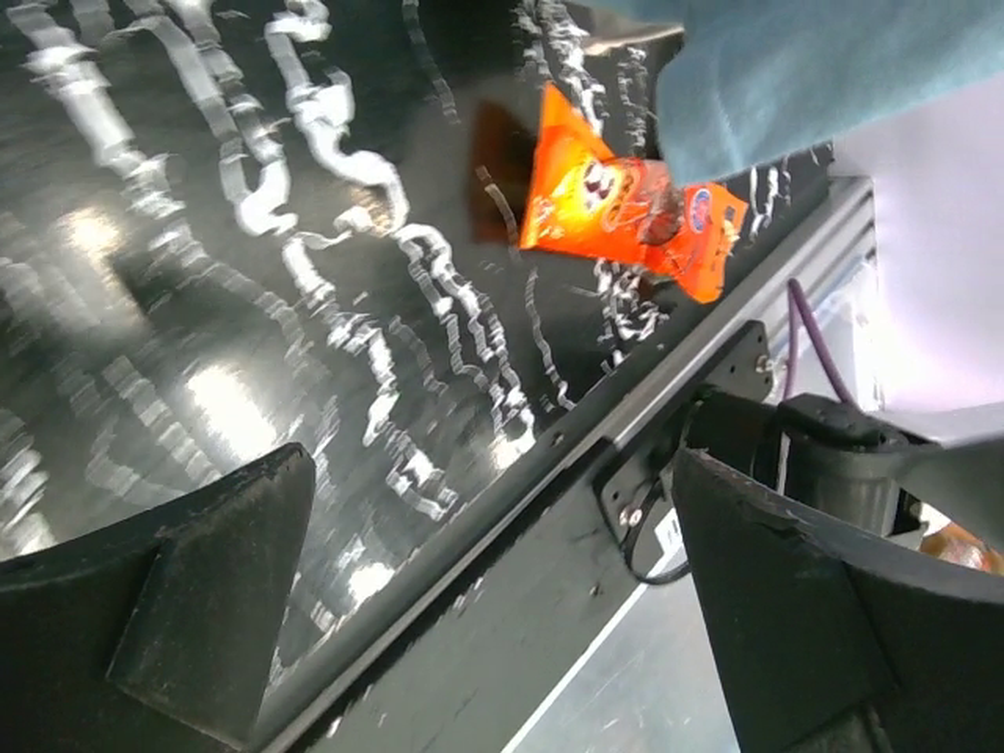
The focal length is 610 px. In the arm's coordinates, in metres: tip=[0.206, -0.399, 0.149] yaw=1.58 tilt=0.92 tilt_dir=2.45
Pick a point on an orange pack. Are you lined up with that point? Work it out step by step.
Orange pack: pixel (598, 204)
Spot straight below the gripper: (285, 372)
Error right in the image: about 0.148 m
Error up in the image: about 0.073 m
Image right, in the arm's axes = (cos(yaw), sin(yaw)) = (cos(1.58), sin(1.58)) = (-0.009, 1.000)
Image up, in the arm's axes = (-sin(yaw), cos(yaw)) = (-1.000, -0.009)
Move = error right * image right + error up * image up = 0.148 * (-0.009, 1.000) + 0.073 * (-1.000, -0.009) = (-0.074, 0.147) m
Goal = tip + move = (0.206, -0.399) + (-0.074, 0.147) = (0.132, -0.252) m
Distance to move = sqrt((-0.074)^2 + 0.147^2) = 0.165 m
Lined up (within 0.02 m)? 0.165 >= 0.02, so no
